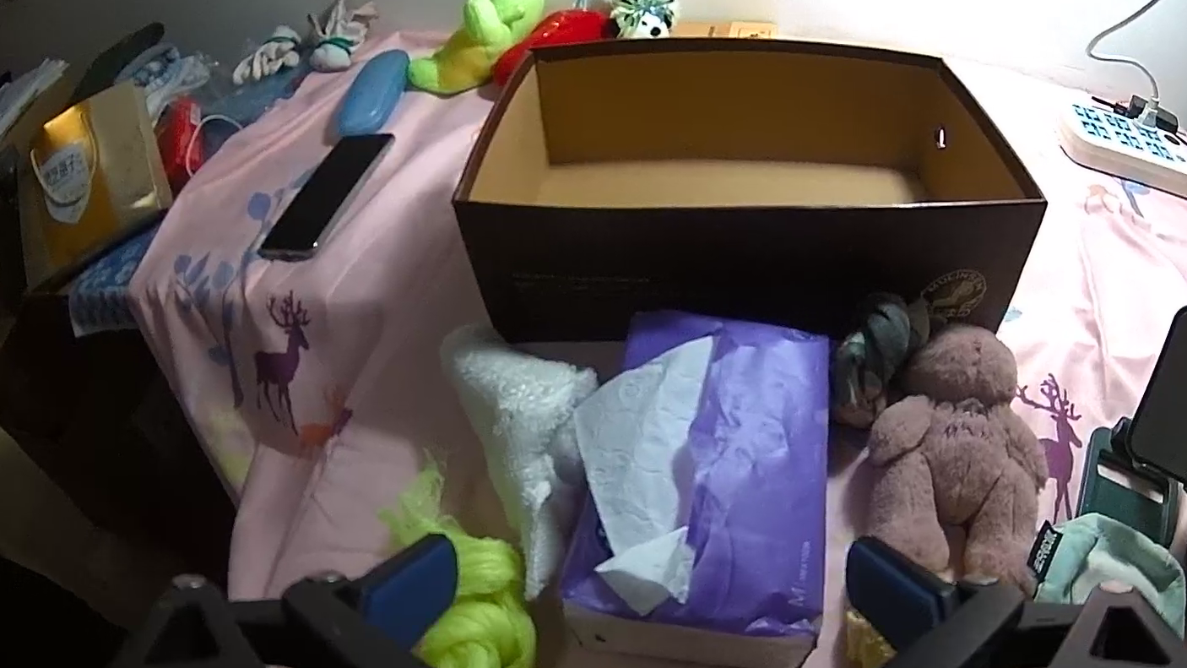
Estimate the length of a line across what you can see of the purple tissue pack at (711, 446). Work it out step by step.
True size ≈ 15.5 cm
Opposite edges: (682, 660), (729, 320)
Size in the image = √((729 − 682)² + (660 − 320)²) = 343 px
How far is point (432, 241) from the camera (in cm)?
47.5
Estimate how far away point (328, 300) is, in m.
0.451
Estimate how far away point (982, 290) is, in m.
0.331
